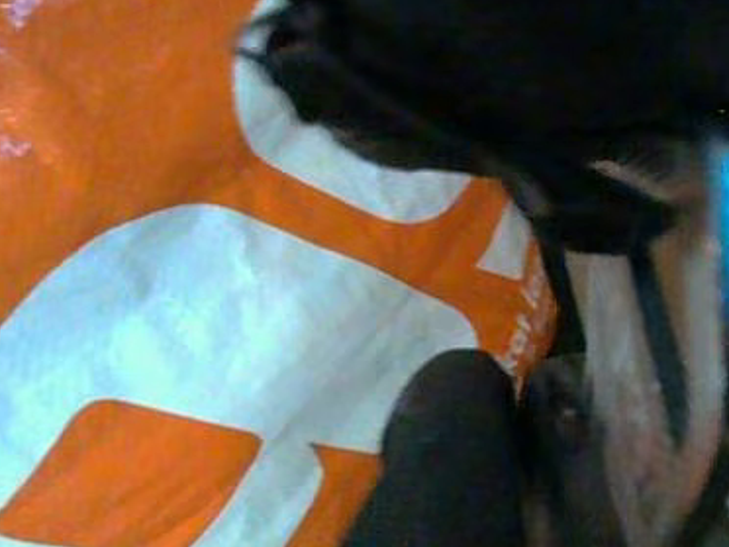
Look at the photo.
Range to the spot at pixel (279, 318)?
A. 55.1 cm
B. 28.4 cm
B
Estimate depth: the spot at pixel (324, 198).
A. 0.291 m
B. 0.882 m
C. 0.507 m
A
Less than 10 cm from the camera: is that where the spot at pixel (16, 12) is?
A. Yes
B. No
B
